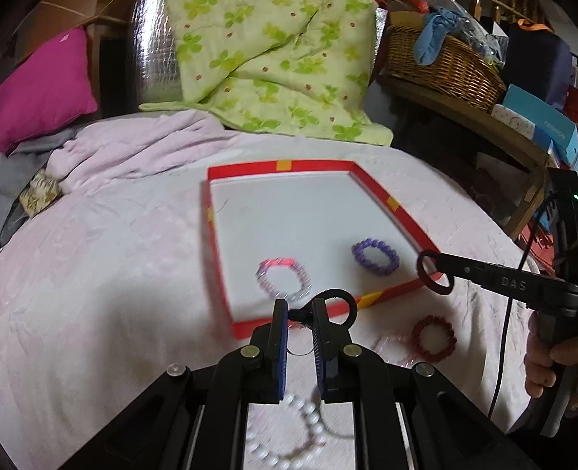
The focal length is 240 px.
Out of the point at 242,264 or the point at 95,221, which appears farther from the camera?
the point at 95,221

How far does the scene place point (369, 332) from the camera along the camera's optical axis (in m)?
0.20

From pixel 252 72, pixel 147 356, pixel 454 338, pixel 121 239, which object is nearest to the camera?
pixel 147 356

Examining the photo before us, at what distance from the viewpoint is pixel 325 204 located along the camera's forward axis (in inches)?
13.58

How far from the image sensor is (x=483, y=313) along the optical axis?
22.3cm

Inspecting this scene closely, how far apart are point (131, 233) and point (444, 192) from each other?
2.147ft

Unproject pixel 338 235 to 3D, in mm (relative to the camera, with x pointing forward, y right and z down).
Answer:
(296, 62, 1)

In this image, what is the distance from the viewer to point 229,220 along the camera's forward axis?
0.29 meters

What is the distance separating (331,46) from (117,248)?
95.5 cm

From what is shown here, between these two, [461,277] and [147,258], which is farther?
[147,258]

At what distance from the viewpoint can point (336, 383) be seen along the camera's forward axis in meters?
0.06

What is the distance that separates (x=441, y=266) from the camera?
0.19m

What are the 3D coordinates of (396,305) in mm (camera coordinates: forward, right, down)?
(229, 116, 76)

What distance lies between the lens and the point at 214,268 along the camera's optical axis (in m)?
0.24

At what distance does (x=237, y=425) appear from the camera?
0.134 feet

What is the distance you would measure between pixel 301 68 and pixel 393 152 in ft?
1.48

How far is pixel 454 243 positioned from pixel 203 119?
0.59 m

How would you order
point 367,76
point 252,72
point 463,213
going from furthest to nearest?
point 367,76 → point 252,72 → point 463,213

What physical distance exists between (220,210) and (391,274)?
0.23 metres

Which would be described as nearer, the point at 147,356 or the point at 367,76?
the point at 147,356

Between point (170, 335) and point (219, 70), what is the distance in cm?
79.6

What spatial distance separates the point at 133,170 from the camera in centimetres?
40.1

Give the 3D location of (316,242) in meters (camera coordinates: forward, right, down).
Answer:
(0.283, 0.033, 0.009)
